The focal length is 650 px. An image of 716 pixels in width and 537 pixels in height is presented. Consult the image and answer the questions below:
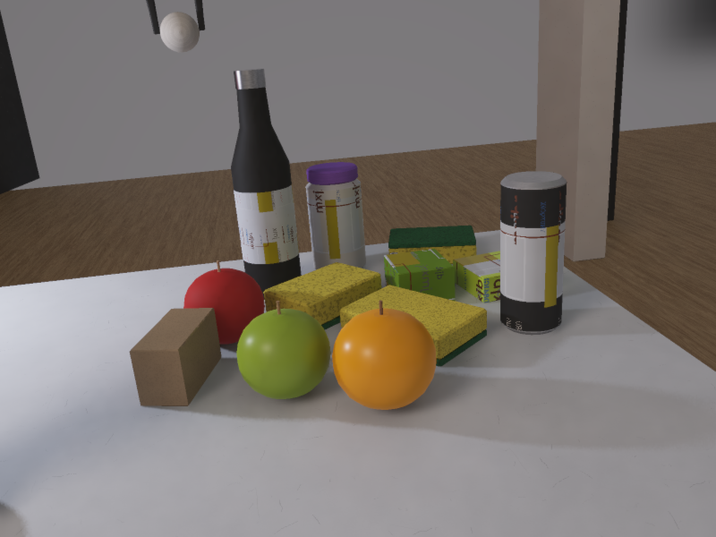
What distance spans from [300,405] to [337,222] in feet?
0.910

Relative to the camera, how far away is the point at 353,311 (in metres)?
0.571

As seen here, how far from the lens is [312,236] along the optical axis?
73.1 centimetres

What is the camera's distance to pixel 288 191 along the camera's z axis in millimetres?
661

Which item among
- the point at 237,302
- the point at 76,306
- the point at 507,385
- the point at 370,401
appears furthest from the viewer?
the point at 76,306

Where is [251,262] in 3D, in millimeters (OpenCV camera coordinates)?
(-111, -6, 674)

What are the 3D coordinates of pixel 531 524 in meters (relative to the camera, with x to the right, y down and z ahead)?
(0.093, 0.137, 0.347)

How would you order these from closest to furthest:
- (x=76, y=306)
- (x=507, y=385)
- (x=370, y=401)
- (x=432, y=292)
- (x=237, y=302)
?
1. (x=370, y=401)
2. (x=507, y=385)
3. (x=237, y=302)
4. (x=432, y=292)
5. (x=76, y=306)

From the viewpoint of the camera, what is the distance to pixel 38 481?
16.25 inches

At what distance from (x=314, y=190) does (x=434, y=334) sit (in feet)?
0.841

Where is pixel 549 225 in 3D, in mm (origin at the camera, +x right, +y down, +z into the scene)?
(155, -35, 524)

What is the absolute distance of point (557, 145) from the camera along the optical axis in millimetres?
2542

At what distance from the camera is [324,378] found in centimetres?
51.4

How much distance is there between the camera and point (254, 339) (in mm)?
462

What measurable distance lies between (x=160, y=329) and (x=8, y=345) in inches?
8.27

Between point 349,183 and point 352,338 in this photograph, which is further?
point 349,183

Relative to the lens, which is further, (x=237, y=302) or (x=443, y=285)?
(x=443, y=285)

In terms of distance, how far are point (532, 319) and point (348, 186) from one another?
10.07 inches

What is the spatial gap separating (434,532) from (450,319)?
22.2cm

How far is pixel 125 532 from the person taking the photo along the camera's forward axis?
0.363m

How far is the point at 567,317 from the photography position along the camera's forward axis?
59.0 cm

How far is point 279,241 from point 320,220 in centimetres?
6.7

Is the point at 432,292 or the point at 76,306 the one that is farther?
the point at 76,306
